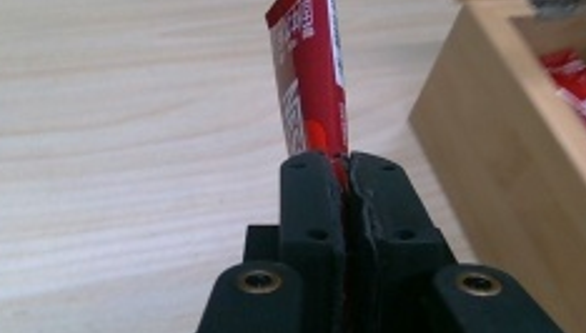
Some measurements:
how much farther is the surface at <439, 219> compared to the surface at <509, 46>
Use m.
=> about 0.040 metres
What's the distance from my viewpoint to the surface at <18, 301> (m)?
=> about 0.197 metres
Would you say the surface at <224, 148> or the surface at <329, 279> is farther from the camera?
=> the surface at <224, 148>
